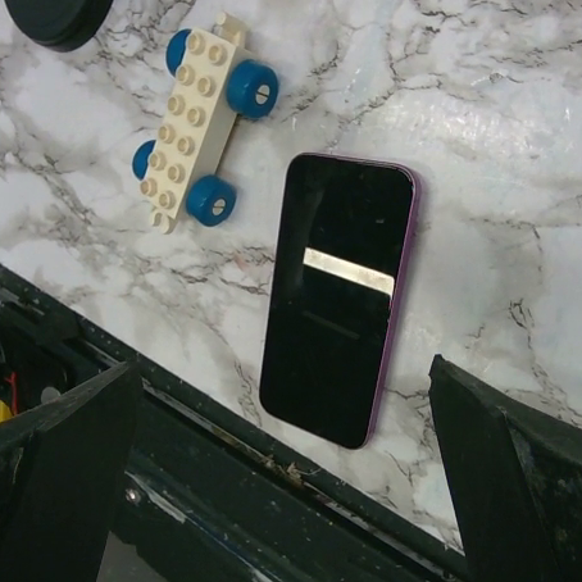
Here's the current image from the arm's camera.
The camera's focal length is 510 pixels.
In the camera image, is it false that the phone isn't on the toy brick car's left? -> no
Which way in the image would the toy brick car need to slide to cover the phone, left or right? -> right
